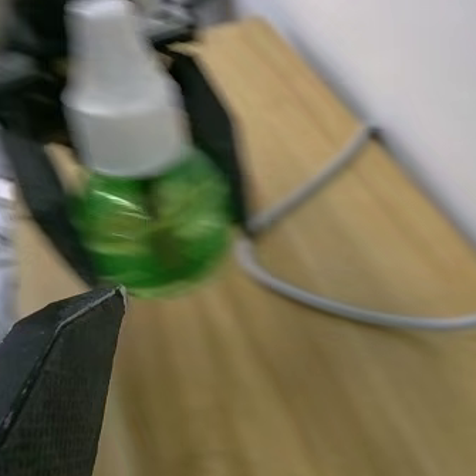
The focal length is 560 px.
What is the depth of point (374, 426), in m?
0.296
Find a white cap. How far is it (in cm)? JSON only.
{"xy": [121, 97], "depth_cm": 13.5}
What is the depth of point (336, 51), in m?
0.529
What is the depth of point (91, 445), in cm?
8.5
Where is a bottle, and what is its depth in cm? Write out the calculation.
Position in the image: (152, 206)
Edge pixels: (131, 4), (160, 294)
Size in pixels = √((160 − 131)² + (294 − 4)²) = 291 px
Physical size ≈ 7.9 cm
Distance from the camera = focal length × physical size / size in pixels = 560 × 7.9 / 291 = 15.2 cm
